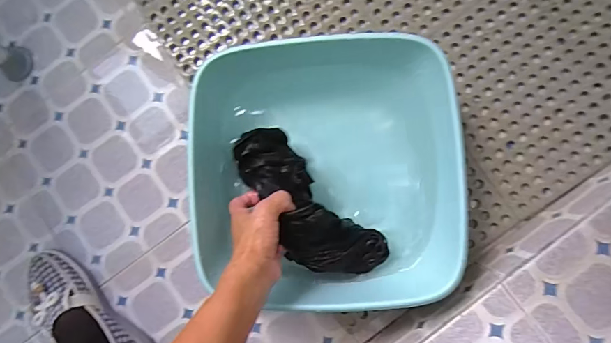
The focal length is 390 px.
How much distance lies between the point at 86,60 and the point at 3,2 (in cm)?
19.5

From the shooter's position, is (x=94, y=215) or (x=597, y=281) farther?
(x=94, y=215)

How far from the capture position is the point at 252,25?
610 mm

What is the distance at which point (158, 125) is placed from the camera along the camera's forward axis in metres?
0.616

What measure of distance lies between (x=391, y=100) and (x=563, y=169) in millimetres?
258

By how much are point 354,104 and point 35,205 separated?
53.1 cm

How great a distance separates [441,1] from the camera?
577 mm

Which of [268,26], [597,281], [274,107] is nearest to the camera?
[597,281]

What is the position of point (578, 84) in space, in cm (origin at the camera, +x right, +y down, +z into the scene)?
(38.4, -12.2, 54.7)

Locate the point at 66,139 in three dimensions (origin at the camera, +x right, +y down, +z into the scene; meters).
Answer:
(-0.389, -0.052, 0.634)

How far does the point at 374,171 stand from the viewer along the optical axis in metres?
0.551

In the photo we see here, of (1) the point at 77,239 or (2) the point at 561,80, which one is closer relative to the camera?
(2) the point at 561,80

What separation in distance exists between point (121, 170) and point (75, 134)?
102 mm

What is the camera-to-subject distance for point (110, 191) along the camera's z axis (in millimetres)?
618

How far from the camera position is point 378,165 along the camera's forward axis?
1.809 feet

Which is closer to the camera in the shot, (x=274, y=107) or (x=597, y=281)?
(x=597, y=281)

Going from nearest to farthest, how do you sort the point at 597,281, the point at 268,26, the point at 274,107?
the point at 597,281
the point at 274,107
the point at 268,26

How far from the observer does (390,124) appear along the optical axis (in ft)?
1.793

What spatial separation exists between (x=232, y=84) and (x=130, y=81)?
22.0 centimetres

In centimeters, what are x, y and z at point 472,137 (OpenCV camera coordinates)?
(24.0, -4.9, 55.8)

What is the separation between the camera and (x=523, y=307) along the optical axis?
0.440m

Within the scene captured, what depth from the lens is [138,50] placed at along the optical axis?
0.631 metres

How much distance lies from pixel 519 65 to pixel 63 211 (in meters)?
0.731
